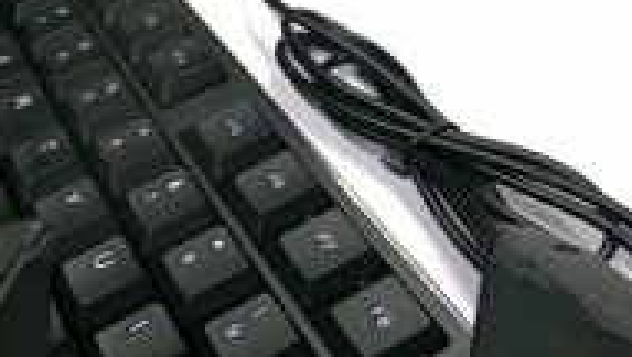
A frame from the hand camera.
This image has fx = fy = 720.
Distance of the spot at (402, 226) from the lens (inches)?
6.9 in

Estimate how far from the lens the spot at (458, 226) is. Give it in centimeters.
17.1 cm

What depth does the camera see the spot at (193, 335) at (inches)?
5.4 in

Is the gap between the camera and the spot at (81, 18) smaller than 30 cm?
yes

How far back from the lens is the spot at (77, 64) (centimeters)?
18.4 cm

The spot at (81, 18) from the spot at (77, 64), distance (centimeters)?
2.1 cm

